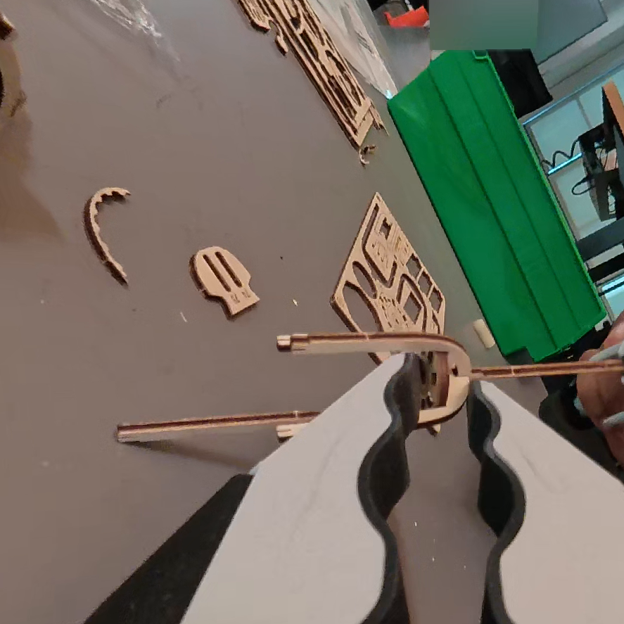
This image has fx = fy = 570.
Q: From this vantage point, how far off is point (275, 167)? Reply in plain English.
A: Point (275, 167) is at a depth of 29.1 centimeters.
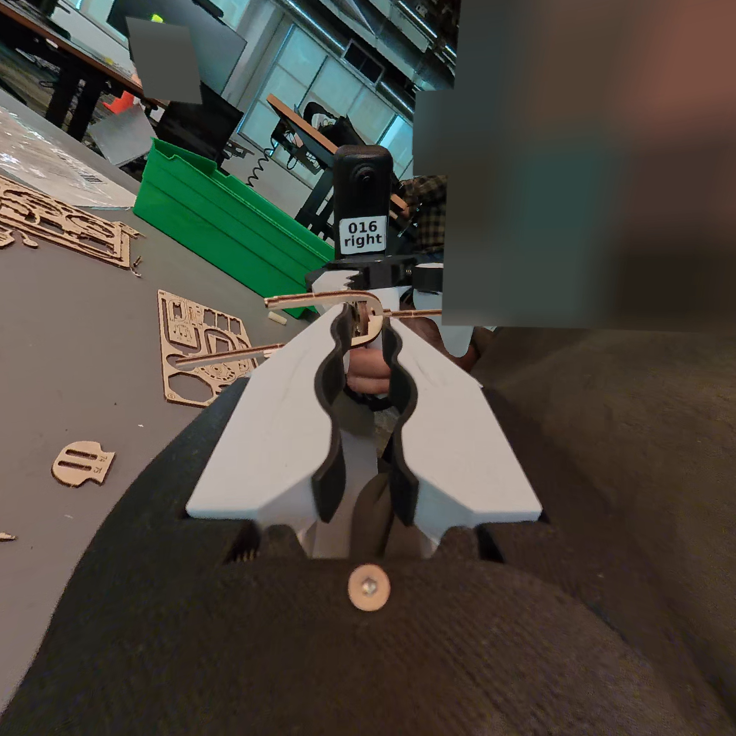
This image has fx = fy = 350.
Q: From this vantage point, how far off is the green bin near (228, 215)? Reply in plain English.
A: The green bin near (228, 215) is at a depth of 47.1 centimeters.
